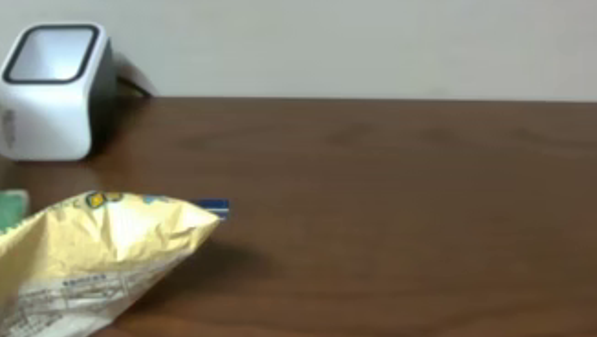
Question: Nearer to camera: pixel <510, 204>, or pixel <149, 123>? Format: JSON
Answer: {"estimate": "pixel <510, 204>"}

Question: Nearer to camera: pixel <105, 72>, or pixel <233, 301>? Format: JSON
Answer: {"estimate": "pixel <233, 301>"}

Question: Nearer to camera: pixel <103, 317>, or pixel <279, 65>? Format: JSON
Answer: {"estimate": "pixel <103, 317>"}

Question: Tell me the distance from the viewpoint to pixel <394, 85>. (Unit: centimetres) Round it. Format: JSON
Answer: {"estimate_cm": 61}

